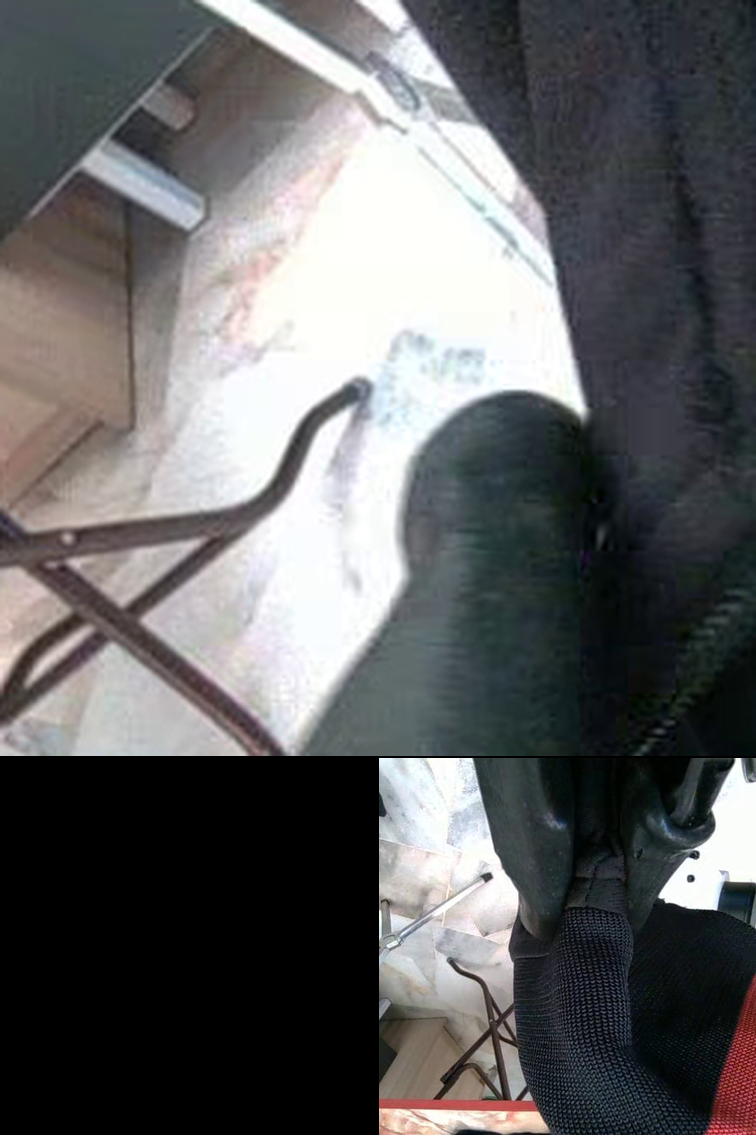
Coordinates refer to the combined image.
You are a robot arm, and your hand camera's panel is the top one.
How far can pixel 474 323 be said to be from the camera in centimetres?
102.9

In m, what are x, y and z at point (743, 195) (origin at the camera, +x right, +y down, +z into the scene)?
(0.024, -0.012, 0.075)

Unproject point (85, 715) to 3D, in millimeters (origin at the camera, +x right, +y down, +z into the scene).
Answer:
(-258, 303, 1117)

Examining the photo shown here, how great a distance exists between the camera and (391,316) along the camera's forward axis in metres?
1.064

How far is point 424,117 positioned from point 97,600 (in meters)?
0.438

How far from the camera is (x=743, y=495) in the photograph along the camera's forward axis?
7.2cm

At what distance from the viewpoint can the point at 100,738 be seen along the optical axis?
3.622 feet

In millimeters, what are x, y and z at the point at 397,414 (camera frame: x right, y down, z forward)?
(19, 33, 1043)

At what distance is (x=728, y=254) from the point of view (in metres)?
0.076

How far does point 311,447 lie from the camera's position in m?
1.030

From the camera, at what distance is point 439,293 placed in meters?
1.050

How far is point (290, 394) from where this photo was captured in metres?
1.093

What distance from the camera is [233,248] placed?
1.179m
